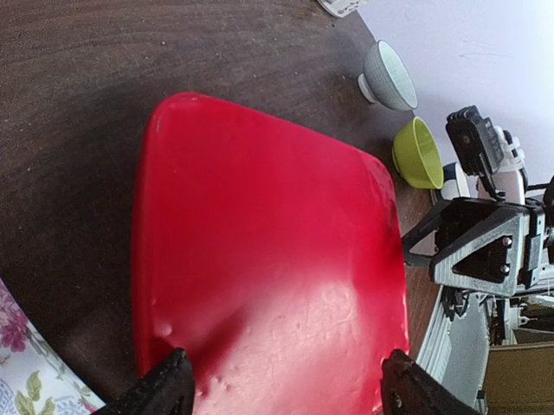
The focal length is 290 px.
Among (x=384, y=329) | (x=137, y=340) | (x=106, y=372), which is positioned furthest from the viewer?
(x=384, y=329)

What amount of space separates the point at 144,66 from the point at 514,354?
11.294ft

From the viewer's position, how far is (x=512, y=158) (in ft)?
0.574

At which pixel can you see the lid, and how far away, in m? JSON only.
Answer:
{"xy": [260, 260], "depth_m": 0.124}

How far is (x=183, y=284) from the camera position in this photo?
3.95 inches

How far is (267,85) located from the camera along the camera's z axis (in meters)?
0.251

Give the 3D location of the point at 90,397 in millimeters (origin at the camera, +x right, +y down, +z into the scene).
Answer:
(-92, 86, 98)

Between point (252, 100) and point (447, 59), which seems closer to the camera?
point (252, 100)

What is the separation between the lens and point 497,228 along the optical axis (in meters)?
0.160

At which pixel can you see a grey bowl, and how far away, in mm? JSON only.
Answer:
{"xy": [389, 77], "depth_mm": 325}

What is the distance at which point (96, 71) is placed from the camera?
144 mm

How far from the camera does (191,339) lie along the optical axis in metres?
0.097

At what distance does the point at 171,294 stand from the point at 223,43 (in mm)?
221

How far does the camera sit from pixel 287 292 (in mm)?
129

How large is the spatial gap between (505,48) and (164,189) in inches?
26.58

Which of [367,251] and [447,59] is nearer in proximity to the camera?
[367,251]

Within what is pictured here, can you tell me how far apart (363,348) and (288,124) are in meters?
0.135

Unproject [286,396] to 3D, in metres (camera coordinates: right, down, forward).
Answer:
(0.001, 0.083, 0.116)

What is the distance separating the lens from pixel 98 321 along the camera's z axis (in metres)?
0.125
